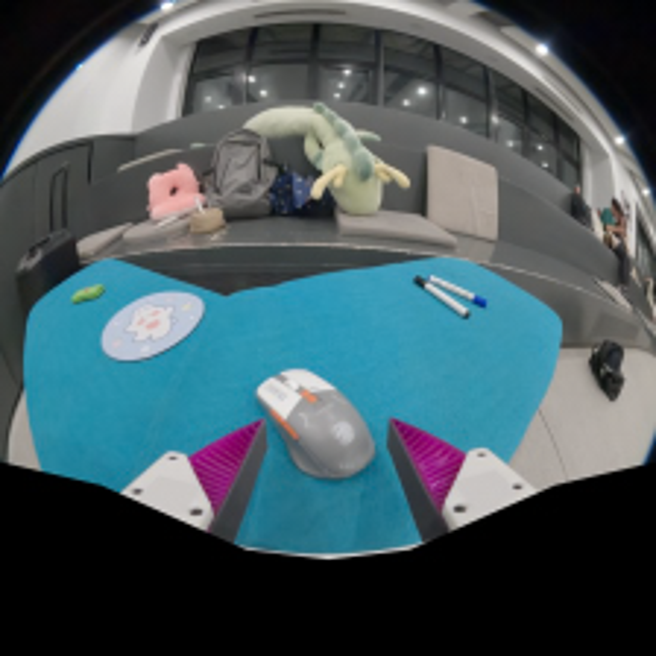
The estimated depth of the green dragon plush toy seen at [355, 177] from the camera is 33.2 inches.
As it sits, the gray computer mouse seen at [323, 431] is 1.5 inches tall.
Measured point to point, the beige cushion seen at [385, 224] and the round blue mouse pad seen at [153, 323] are 32.9 inches apart.
